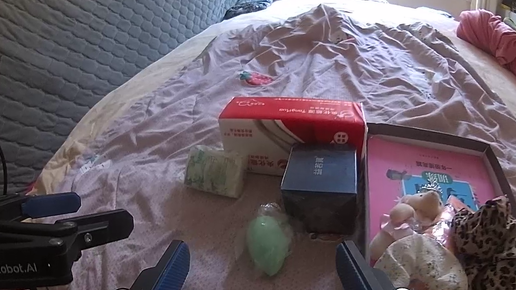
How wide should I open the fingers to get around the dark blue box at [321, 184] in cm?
approximately 7.3 centimetres
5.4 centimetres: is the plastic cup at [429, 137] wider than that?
There isn't a plastic cup in this view.
